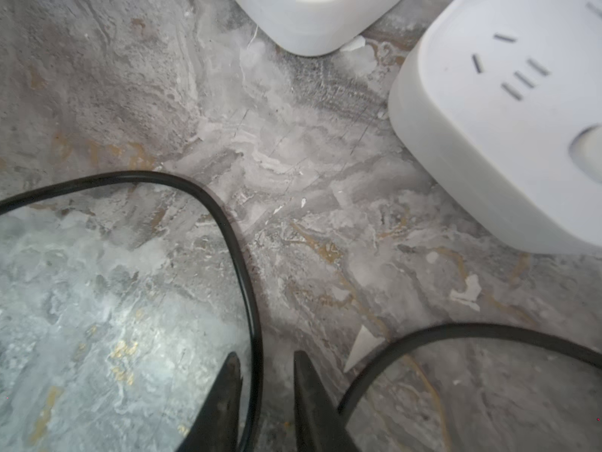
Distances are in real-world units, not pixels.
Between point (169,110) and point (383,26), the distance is 115mm.
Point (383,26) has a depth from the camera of 131mm.
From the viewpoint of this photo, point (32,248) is 106mm away.
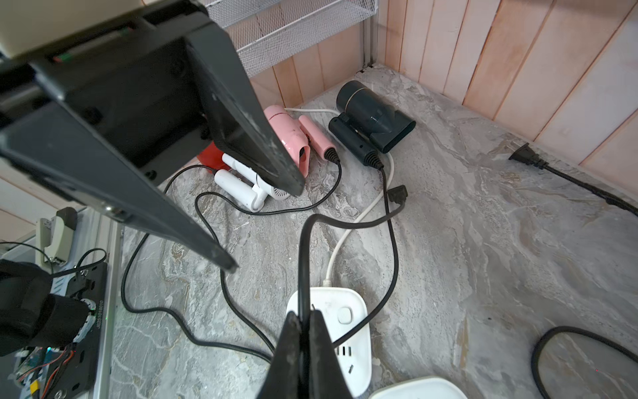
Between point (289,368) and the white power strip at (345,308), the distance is 212mm.
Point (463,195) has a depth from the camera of 329mm.
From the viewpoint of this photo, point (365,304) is 257mm away.
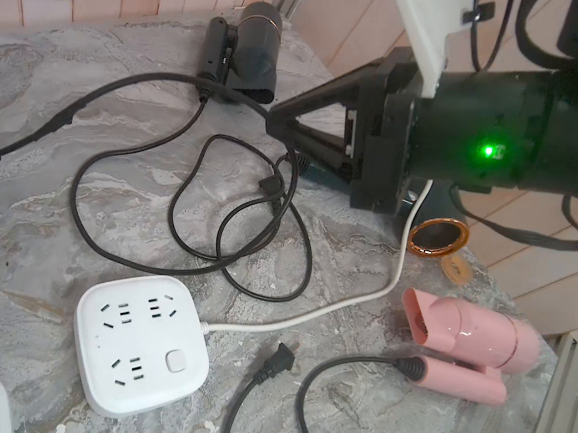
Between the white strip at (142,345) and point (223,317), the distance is 97mm.
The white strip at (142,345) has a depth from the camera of 262mm.
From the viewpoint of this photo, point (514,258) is 689mm away.
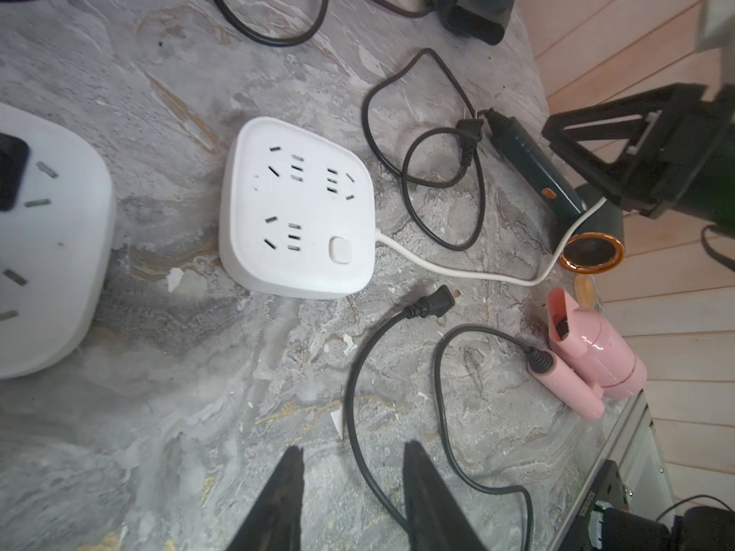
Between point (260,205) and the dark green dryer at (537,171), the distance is 369mm.
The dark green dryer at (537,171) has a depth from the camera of 401mm.
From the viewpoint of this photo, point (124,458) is 136mm away.
